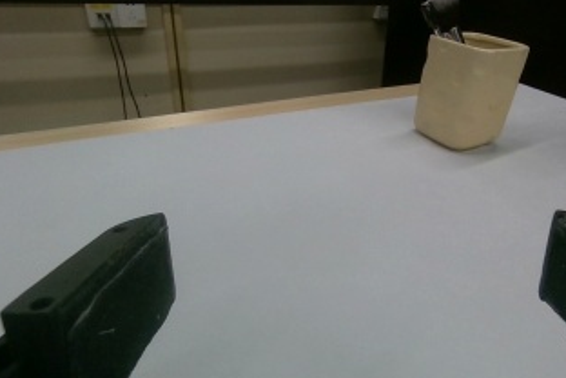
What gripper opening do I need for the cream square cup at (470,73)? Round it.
approx. 4 inches

